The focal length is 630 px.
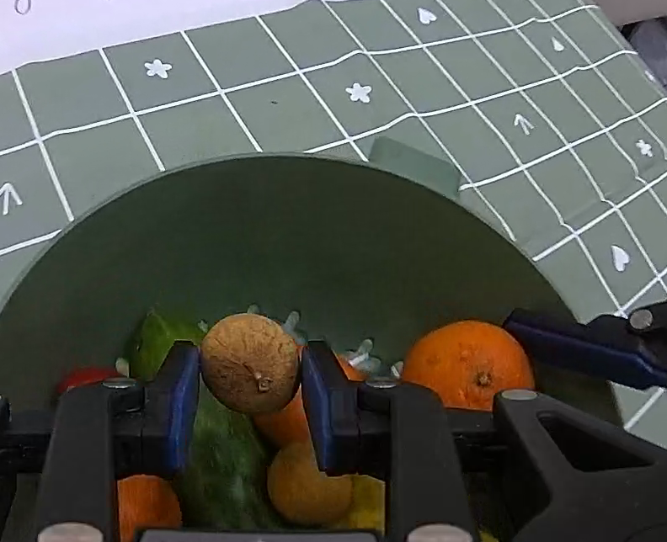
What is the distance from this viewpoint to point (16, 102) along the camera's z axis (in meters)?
0.263

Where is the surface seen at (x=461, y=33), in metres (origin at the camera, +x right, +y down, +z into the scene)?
(0.089, -0.156, 0.394)

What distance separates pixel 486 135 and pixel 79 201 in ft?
0.739

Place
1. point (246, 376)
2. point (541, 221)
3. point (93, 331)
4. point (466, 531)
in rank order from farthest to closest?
point (541, 221)
point (93, 331)
point (246, 376)
point (466, 531)

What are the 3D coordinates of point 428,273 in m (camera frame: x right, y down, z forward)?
(0.034, 0.001, 0.226)

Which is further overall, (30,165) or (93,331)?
(30,165)

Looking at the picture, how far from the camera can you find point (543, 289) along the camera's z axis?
206 mm

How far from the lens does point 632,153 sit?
0.389 metres

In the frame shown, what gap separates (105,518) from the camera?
0.066 m

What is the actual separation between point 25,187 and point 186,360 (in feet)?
0.535

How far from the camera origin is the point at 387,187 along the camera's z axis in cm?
20.7

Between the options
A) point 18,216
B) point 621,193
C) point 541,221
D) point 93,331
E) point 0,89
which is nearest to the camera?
point 93,331

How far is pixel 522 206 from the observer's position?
331mm

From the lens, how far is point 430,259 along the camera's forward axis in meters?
0.222

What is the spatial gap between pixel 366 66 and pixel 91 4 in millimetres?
160

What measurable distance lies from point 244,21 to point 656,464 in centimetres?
32.3

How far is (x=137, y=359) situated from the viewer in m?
0.205

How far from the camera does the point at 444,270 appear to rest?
0.732ft

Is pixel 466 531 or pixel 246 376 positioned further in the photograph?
pixel 246 376

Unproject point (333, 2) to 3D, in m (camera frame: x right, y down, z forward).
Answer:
(0.002, -0.166, 0.365)

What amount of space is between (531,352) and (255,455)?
9.3 cm

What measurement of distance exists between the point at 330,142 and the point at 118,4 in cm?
14.4
